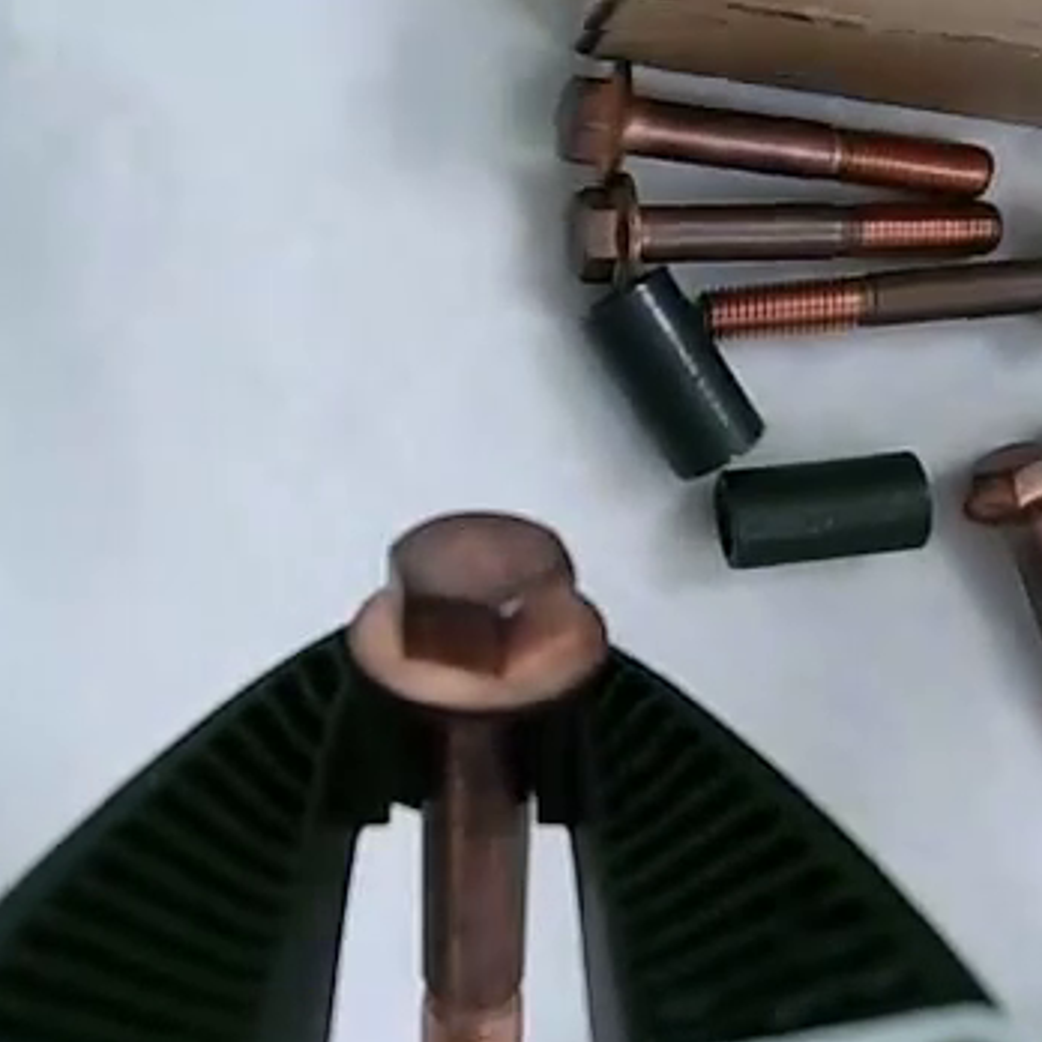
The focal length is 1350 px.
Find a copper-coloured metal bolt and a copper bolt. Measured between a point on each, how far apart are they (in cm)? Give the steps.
Copper-coloured metal bolt: at (606, 124), depth ≈ 22.3 cm
Copper bolt: at (1025, 492), depth ≈ 23.2 cm
Gap across the image ≈ 9.4 cm
Depth gap = 23.2 − 22.3 = 0.9 cm
Total distance = √(gap across the image² + depth gap²) = √(9.4² + 0.9²) = 9.4 cm
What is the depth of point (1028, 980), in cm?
25.4
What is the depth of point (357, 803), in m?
0.11
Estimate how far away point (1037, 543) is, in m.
0.24
